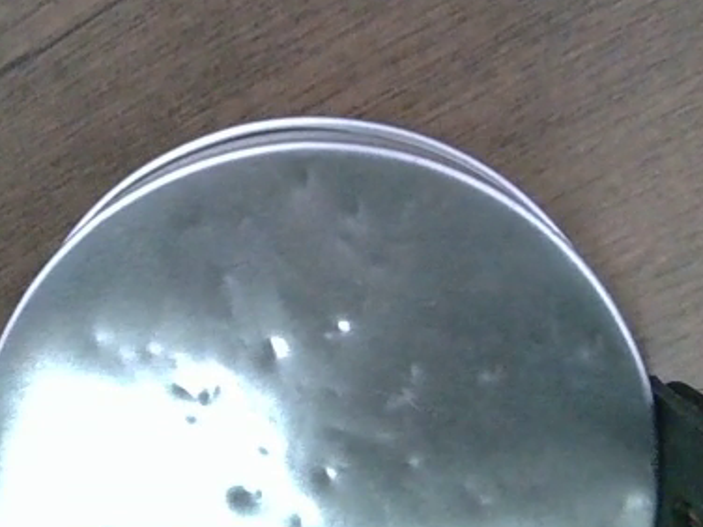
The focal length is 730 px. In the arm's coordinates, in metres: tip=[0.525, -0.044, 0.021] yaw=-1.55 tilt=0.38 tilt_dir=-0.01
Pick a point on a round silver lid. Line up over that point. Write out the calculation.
Round silver lid: at (315, 333)
Going straight down, the gripper lands at: (314, 429)
Error right in the picture ≈ 0.000 m
Error up in the picture ≈ 0.017 m
Picture right, in the arm's axes = (cos(yaw), sin(yaw)) = (cos(-1.55), sin(-1.55)) = (0.021, -1.000)
Picture up, in the arm's axes = (-sin(yaw), cos(yaw)) = (1.000, 0.021)
Move = error right * picture right + error up * picture up = 0.000 * (0.021, -1.000) + 0.017 * (1.000, 0.021) = (0.017, 0.000) m
New position = tip + move = (0.525, -0.044) + (0.017, 0.000) = (0.542, -0.044) m
Length of the move = sqrt(0.017^2 + 0.000^2) = 0.017 m
Lined up before moving (within 0.02 m)? 0.017 < 0.02, so yes
